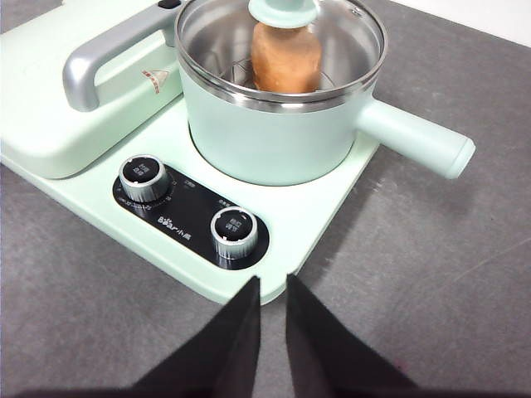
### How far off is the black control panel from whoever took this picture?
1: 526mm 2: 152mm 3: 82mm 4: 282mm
4: 282mm

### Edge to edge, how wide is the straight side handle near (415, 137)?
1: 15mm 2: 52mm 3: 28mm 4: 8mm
3: 28mm

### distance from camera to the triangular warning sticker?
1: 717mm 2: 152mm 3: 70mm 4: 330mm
4: 330mm

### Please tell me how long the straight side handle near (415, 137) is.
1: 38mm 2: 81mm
2: 81mm

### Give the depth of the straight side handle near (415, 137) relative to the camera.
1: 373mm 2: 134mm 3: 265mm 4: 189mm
3: 265mm

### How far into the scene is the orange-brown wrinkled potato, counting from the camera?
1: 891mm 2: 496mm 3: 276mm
3: 276mm

